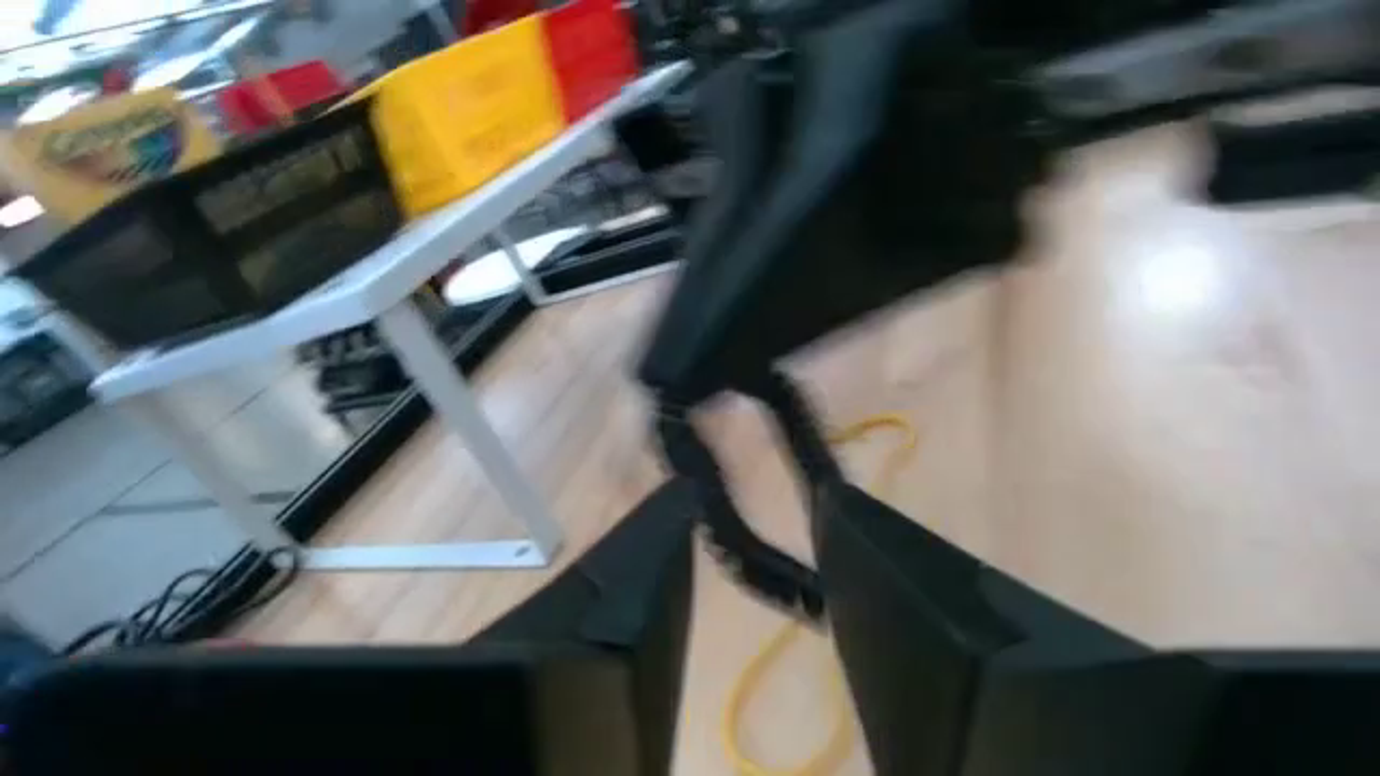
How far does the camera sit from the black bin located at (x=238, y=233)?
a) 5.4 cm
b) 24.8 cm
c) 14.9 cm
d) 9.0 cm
b) 24.8 cm
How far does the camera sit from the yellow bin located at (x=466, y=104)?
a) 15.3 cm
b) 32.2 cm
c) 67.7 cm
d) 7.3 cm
b) 32.2 cm
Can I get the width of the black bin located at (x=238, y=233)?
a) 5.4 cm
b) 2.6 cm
a) 5.4 cm
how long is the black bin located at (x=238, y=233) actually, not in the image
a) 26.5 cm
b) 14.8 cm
b) 14.8 cm
